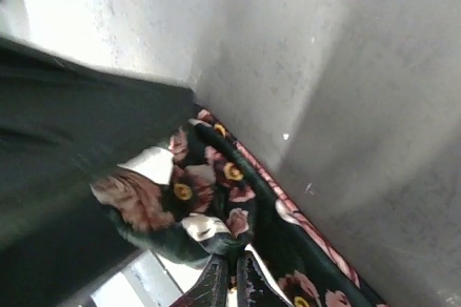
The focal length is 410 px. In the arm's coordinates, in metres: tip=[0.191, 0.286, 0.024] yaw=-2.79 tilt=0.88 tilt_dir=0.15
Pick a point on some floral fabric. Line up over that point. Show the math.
Floral fabric: pixel (177, 205)
Where the gripper would land: (262, 241)
Error right in the image: about -0.016 m
Error up in the image: about 0.021 m
Image right, in the arm's axes = (cos(yaw), sin(yaw)) = (cos(-2.79), sin(-2.79)) = (-0.939, -0.344)
Image up, in the arm's axes = (-sin(yaw), cos(yaw)) = (0.344, -0.939)
Move = error right * image right + error up * image up = -0.016 * (-0.939, -0.344) + 0.021 * (0.344, -0.939) = (0.022, -0.014) m
Goal = tip + move = (0.191, 0.286) + (0.022, -0.014) = (0.213, 0.272) m
Length of the move = sqrt(0.022^2 + (-0.014)^2) = 0.026 m
Lined up to begin with (within 0.02 m)? 0.026 >= 0.02, so no
